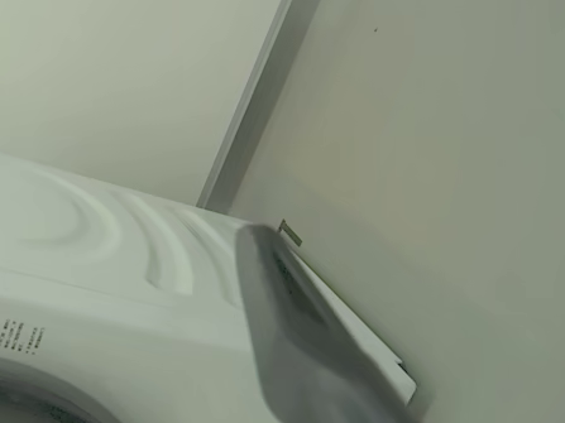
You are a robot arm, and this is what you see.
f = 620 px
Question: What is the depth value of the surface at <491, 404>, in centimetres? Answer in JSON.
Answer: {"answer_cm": 67}

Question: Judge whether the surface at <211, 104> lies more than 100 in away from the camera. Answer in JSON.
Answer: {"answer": false}

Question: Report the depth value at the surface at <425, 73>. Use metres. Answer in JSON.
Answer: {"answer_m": 0.92}

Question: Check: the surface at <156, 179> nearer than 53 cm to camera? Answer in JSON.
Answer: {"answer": false}

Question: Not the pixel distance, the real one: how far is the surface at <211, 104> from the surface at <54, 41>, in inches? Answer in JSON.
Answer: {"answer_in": 12}

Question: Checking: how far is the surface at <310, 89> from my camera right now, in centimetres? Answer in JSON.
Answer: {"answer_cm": 117}

